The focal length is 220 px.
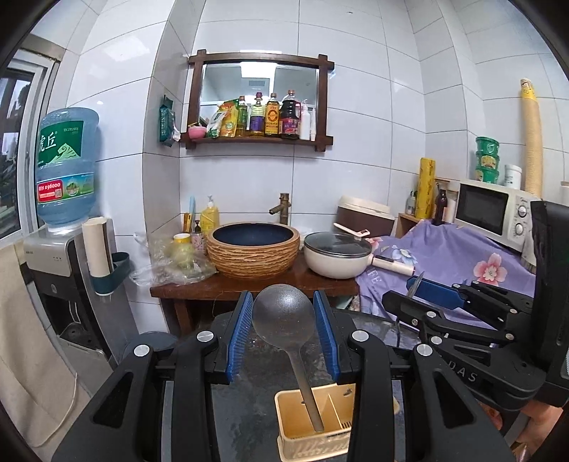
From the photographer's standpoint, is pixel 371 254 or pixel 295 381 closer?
pixel 295 381

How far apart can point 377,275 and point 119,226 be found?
3.368 ft

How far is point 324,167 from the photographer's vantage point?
1102mm

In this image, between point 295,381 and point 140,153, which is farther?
point 140,153

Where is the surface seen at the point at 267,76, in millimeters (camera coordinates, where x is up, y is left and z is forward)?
(858, 87, 912)

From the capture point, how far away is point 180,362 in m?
0.059

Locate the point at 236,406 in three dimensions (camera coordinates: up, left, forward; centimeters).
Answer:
(-31.4, 8.9, 31.4)

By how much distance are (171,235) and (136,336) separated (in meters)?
0.513

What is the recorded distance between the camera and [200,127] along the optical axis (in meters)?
0.874

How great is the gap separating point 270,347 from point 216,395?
0.187 meters

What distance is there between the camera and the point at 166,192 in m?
0.853

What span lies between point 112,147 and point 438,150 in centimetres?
166.1

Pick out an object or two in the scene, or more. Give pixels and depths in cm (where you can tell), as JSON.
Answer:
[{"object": "lidded white pot", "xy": [336, 256], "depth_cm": 76.0}, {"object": "water dispenser", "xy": [66, 220]}, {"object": "woven basin", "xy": [253, 249], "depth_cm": 72.3}, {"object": "yellow utensil basket", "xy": [290, 409], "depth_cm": 22.1}, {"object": "wooden counter", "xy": [249, 284], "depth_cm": 76.8}, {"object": "grey plastic ladle", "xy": [285, 316], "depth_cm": 11.1}]

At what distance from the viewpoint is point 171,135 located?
0.712 m

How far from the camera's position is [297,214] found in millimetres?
1158

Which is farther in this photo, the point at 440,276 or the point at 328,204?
the point at 328,204

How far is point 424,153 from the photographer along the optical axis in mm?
1142

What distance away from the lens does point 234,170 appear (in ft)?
3.430
